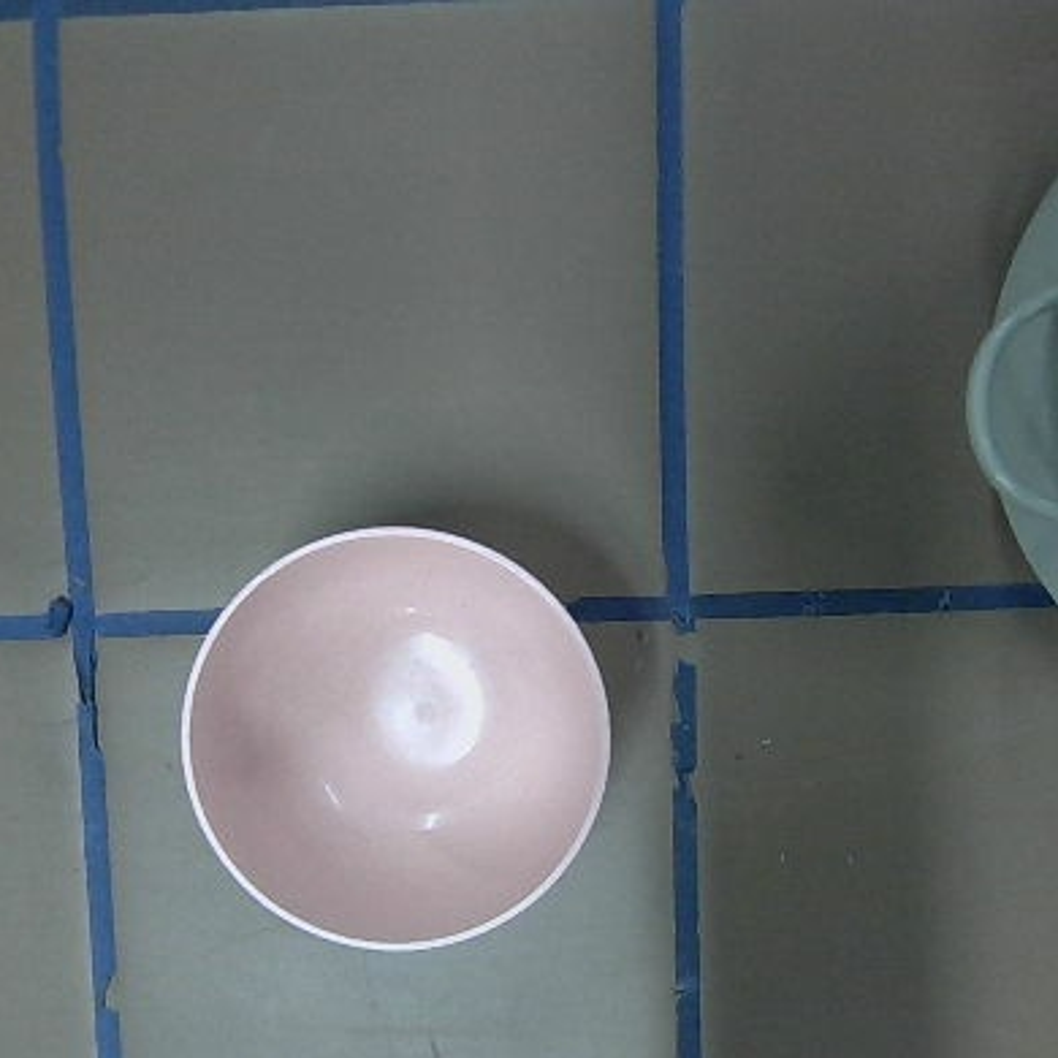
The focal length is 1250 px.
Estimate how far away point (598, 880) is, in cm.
51.1
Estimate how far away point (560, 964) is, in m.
0.514
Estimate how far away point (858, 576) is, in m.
0.498
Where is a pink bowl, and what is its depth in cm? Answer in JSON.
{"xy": [394, 731], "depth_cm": 49.9}
